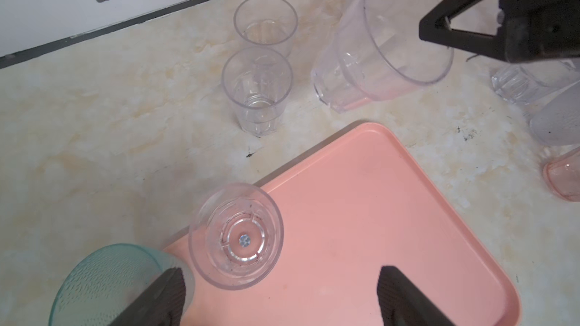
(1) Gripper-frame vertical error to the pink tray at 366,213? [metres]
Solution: 0.130 metres down
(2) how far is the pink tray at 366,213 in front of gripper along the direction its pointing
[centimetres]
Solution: Approximately 18.2 centimetres
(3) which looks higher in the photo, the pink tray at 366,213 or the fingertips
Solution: The pink tray at 366,213
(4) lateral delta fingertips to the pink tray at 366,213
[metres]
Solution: 0.116 metres to the right
